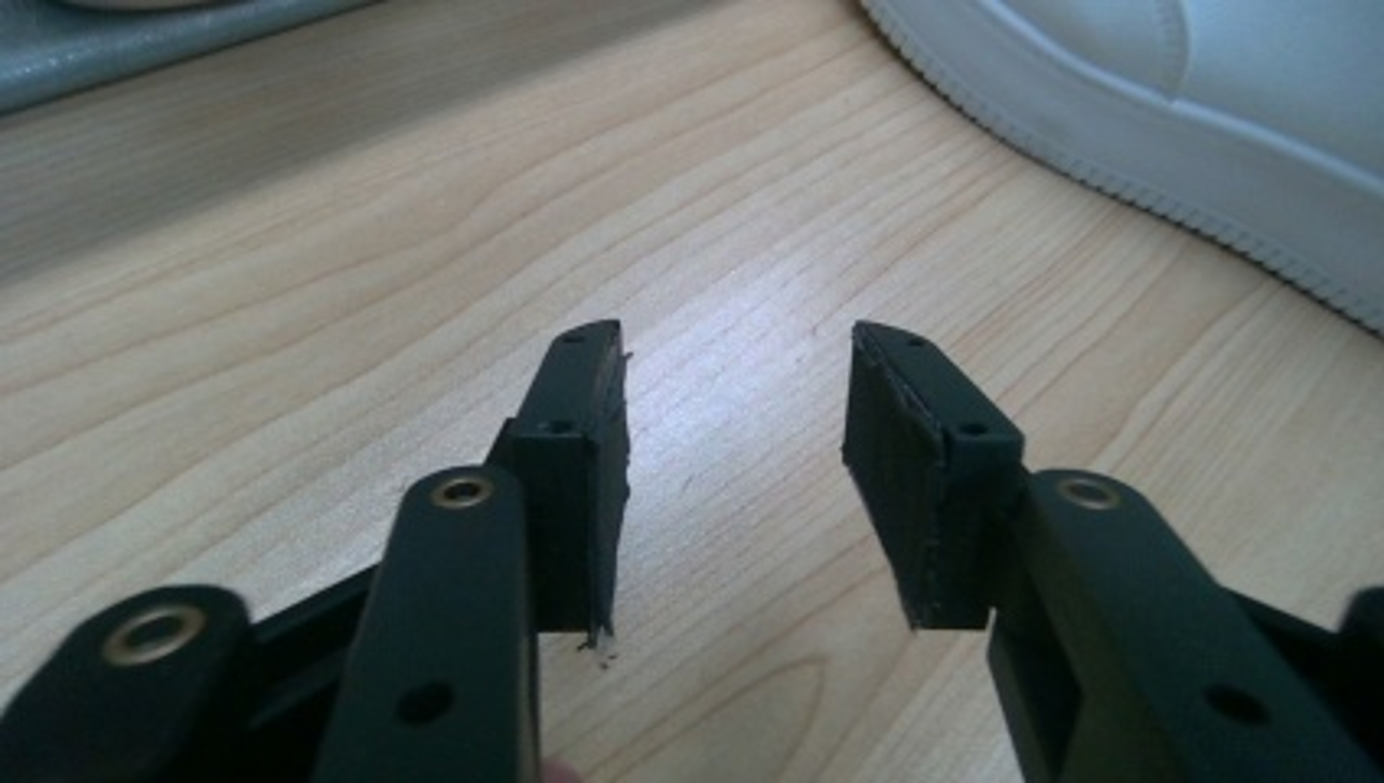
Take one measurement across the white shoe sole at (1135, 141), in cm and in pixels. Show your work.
Actual size: about 2.8 cm
Endpoints: (1110, 192), (1159, 96)
Apparent size = sqrt((1159 - 1110)^2 + (192 - 96)^2) = 108 px
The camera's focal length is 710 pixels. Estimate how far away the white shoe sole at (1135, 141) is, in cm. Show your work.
Distance = focal length * actual size / apparent size = 710 * 2.8 / 108 = 18.4 cm
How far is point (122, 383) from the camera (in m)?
0.133
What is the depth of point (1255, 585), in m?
0.157
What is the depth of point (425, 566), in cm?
6.4
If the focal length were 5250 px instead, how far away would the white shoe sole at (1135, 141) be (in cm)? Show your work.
Distance = focal length * actual size / apparent size = 5250 * 2.8 / 108 = 136.1 cm
